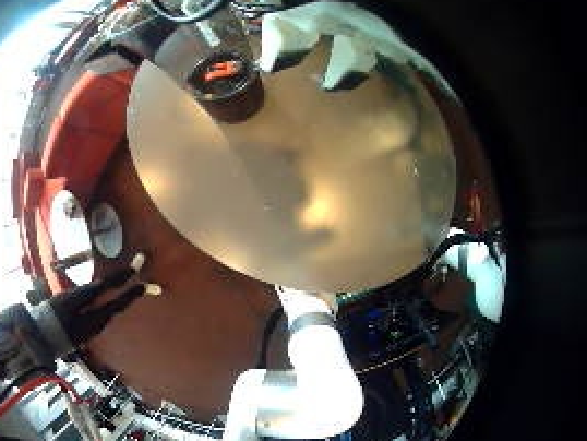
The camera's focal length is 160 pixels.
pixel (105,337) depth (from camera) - 87.8 cm.
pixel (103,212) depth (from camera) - 86.1 cm.
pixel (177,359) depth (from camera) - 104.3 cm.
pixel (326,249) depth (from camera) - 33.0 cm.
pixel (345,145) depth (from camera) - 31.9 cm.
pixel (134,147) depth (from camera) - 26.5 cm.
